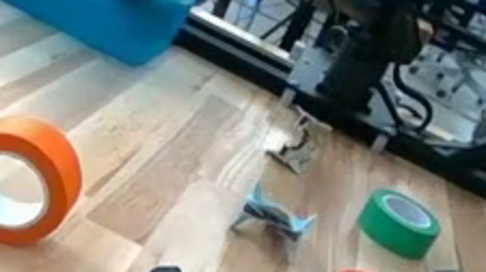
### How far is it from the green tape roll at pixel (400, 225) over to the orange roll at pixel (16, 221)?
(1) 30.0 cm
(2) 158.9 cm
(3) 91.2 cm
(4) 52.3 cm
1

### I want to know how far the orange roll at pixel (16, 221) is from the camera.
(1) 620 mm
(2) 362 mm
2

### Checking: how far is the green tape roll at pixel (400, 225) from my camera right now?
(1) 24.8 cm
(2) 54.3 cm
2

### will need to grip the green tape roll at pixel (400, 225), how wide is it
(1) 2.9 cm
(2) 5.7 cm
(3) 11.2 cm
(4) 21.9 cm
2

